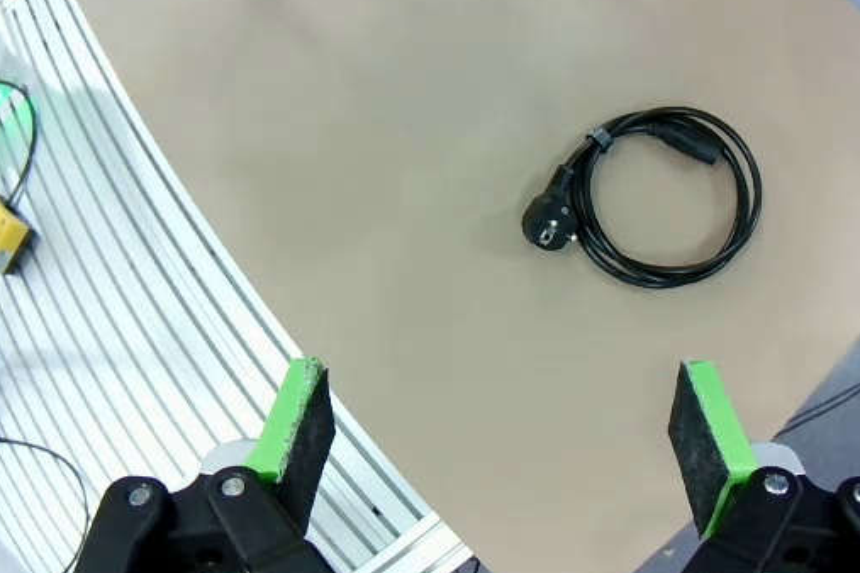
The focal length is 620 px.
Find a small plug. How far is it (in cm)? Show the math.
Location: (550, 221)
Edges: (526, 208), (572, 208)
Span in the image = 572 - 526 = 46 px
True span: about 3.3 cm
Distance from the camera = focal length * true span / span in the image = 620 * 3.3 / 46 = 44.5 cm
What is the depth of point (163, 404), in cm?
58.4
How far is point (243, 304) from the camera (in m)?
0.611
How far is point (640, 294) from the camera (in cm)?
45.5
